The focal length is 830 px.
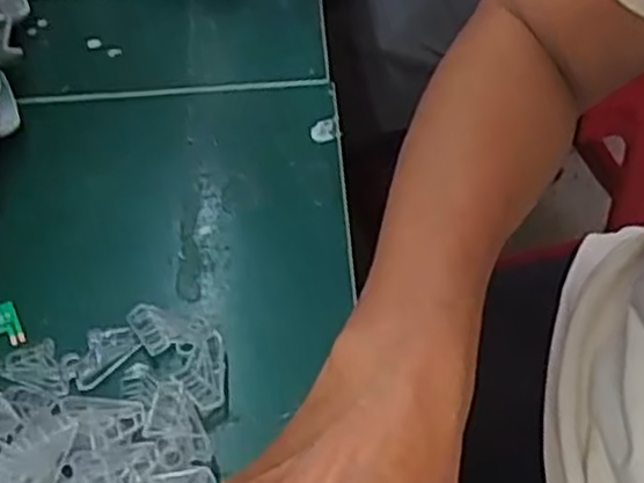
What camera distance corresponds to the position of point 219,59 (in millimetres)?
540

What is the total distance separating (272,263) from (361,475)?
0.194 m

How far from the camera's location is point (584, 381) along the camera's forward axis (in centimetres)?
46.1

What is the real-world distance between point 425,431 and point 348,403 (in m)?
0.027

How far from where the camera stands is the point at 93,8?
60.5 cm

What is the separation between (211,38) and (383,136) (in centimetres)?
35.6

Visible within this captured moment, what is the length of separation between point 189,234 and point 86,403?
11.6 cm

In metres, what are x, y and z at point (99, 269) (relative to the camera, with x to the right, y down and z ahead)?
(-0.115, 0.014, 0.428)

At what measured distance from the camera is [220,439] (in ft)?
1.220

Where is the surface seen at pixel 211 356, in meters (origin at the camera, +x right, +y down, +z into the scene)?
(-0.053, 0.055, 0.397)

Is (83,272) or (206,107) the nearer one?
(83,272)

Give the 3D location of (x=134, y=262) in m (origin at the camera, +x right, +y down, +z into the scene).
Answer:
(-0.097, 0.011, 0.430)

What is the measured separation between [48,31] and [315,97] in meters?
0.208

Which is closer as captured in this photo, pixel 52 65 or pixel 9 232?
pixel 9 232

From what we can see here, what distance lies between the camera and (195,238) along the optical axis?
1.471 feet

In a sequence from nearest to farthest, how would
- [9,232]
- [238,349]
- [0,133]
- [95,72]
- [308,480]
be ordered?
1. [308,480]
2. [238,349]
3. [9,232]
4. [0,133]
5. [95,72]

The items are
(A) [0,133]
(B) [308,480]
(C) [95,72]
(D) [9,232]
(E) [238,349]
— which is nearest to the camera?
(B) [308,480]

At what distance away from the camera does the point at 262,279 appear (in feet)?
1.402

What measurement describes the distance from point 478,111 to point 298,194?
141mm

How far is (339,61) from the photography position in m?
0.800

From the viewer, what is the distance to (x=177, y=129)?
20.02 inches

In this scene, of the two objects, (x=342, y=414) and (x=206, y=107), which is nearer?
(x=342, y=414)

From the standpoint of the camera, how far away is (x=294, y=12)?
1.928 feet
